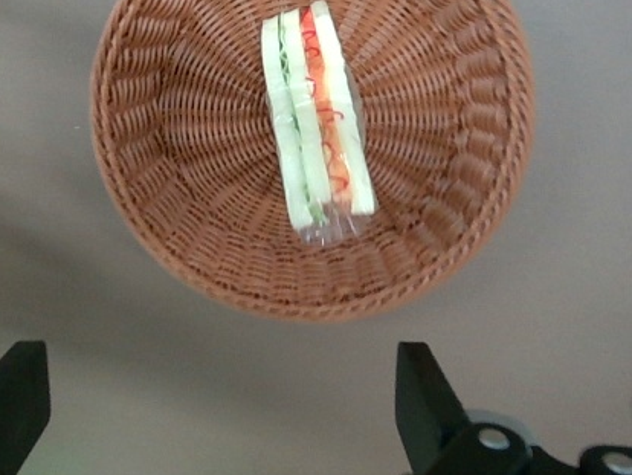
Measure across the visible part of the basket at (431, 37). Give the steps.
Physical span ≈ 29.0 cm
Edge pixels: (92, 105), (532, 105)
Span in pixels = 532 - 92 = 440 px
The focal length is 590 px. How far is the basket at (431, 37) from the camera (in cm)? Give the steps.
Distance from the camera = focal length × physical span / span in pixels = 590 × 29.0 / 440 = 38.9 cm
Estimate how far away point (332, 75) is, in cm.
36.3
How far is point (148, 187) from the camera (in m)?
0.44
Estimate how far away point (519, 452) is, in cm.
10.0
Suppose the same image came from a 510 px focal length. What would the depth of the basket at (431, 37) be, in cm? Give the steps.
Distance from the camera = focal length × physical span / span in pixels = 510 × 29.0 / 440 = 33.6 cm
